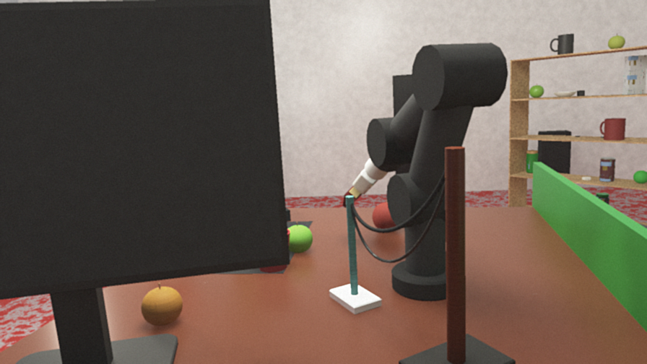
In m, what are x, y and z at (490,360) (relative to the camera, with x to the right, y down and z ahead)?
(0.208, 0.222, 0.570)

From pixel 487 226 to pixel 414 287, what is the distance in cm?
48.3

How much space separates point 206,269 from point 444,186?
323 mm

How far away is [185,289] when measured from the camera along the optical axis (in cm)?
88.2

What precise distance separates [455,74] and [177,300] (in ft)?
1.788

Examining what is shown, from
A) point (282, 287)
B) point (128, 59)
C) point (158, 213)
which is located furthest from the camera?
point (282, 287)

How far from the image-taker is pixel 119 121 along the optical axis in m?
0.552

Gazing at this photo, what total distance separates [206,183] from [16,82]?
0.790 ft

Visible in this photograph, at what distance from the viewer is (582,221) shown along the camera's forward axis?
90.1 centimetres

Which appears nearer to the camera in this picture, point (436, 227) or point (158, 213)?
point (158, 213)

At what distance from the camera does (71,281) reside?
0.573 metres

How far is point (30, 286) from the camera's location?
565 millimetres

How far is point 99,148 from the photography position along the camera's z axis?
0.553 metres

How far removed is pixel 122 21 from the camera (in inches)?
21.04

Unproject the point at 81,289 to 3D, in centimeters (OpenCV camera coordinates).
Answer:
(-30.5, 13.6, 57.8)

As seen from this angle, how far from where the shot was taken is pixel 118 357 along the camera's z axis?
636 millimetres

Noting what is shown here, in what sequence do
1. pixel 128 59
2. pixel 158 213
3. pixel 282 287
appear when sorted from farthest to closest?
pixel 282 287 → pixel 158 213 → pixel 128 59

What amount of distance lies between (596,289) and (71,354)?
81.7cm

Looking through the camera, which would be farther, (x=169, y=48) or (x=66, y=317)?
(x=66, y=317)

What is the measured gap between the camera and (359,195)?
104.7 centimetres

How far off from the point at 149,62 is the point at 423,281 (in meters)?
0.536

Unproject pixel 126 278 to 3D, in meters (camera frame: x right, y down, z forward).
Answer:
(-0.252, 0.124, 0.586)
